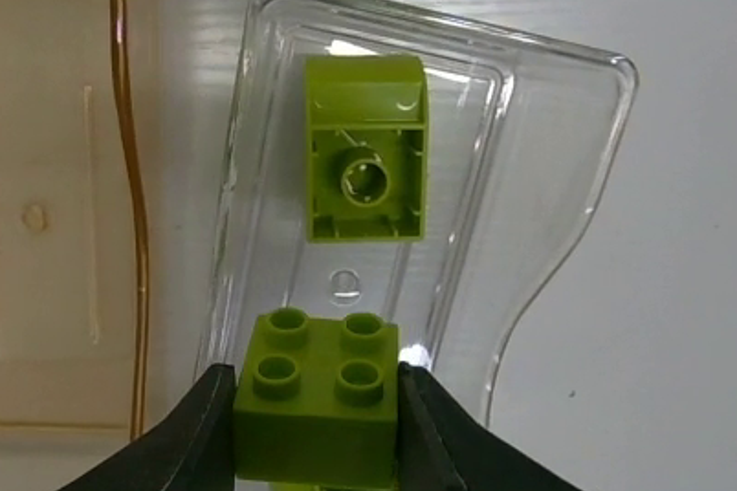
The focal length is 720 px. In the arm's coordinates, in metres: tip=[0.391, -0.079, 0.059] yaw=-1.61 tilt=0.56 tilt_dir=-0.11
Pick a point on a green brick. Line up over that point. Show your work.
Green brick: at (318, 389)
Spot straight below the gripper: (317, 383)
Error right in the image ≈ 0.000 m
Error up in the image ≈ 0.002 m
Image right, in the arm's axes = (cos(yaw), sin(yaw)) = (cos(-1.61), sin(-1.61)) = (-0.039, -0.999)
Image up, in the arm's axes = (-sin(yaw), cos(yaw)) = (0.999, -0.039)
Move = error right × image right + error up × image up = 0.000 × (-0.039, -0.999) + 0.002 × (0.999, -0.039) = (0.002, 0.000) m
New position = tip + move = (0.391, -0.079) + (0.002, 0.000) = (0.393, -0.079) m
Distance to move = √(0.002² + 0.000²) = 0.002 m
Lined up to begin with (within 0.02 m)? 0.002 < 0.02, so yes
